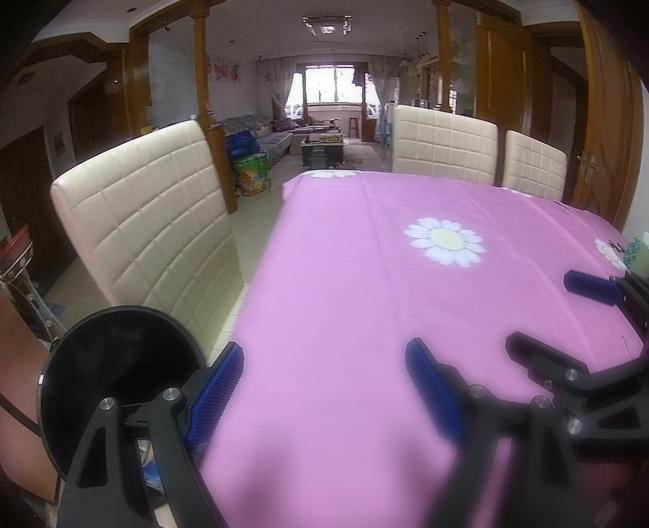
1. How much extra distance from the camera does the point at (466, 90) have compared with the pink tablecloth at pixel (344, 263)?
~1.12 m
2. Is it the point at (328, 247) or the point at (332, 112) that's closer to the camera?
the point at (328, 247)
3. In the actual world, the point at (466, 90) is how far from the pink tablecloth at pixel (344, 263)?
~2.27 m
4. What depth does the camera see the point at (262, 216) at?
~2.20 m
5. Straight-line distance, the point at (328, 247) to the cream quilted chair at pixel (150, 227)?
~0.31 m
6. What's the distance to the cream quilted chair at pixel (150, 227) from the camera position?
~0.35 m
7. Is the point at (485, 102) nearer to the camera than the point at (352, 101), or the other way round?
the point at (485, 102)
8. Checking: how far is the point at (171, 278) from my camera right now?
~0.41 m
